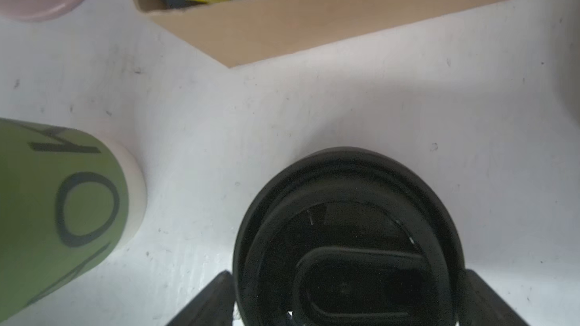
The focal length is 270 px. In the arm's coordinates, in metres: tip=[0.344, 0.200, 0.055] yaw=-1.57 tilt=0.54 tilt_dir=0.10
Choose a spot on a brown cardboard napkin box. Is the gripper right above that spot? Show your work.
Brown cardboard napkin box: pixel (246, 30)
Going straight down, the gripper lands at: (337, 247)
Gap right in the picture ≈ -0.035 m
Gap up in the picture ≈ 0.088 m
Picture right, in the arm's axes = (cos(yaw), sin(yaw)) = (cos(-1.57), sin(-1.57)) = (0.001, -1.000)
Picture up, in the arm's axes = (-sin(yaw), cos(yaw)) = (1.000, 0.001)
Move = gap right × picture right + gap up × picture up = -0.035 × (0.001, -1.000) + 0.088 × (1.000, 0.001) = (0.088, 0.035) m
Goal = tip + move = (0.344, 0.200) + (0.088, 0.035) = (0.432, 0.235) m
Distance to move = √(0.088² + 0.035²) = 0.095 m
Lined up (within 0.02 m)? 0.095 ≥ 0.02, so no
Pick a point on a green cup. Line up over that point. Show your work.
Green cup: pixel (38, 191)
Going straight down, the gripper lands at: (337, 247)
Gap right in the picture ≈ -0.093 m
Gap up in the picture ≈ 0.032 m
Picture right, in the arm's axes = (cos(yaw), sin(yaw)) = (cos(-1.57), sin(-1.57)) = (0.001, -1.000)
Picture up, in the arm's axes = (-sin(yaw), cos(yaw)) = (1.000, 0.001)
Move = gap right × picture right + gap up × picture up = -0.093 × (0.001, -1.000) + 0.032 × (1.000, 0.001) = (0.032, 0.093) m
Goal = tip + move = (0.344, 0.200) + (0.032, 0.093) = (0.376, 0.293) m
Distance to move = √(0.032² + 0.093²) = 0.098 m
Lined up before the move (within 0.02 m)? 0.098 ≥ 0.02, so no
